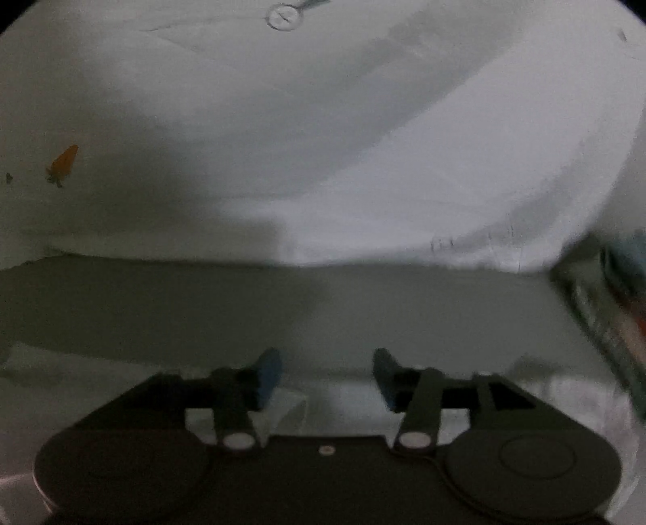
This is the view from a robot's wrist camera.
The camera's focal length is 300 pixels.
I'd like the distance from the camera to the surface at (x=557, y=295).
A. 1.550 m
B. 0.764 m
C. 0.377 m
C

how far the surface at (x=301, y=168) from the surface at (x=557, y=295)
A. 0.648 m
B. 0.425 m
B

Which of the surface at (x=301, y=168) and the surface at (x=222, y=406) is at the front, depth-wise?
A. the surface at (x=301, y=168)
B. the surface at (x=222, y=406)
B

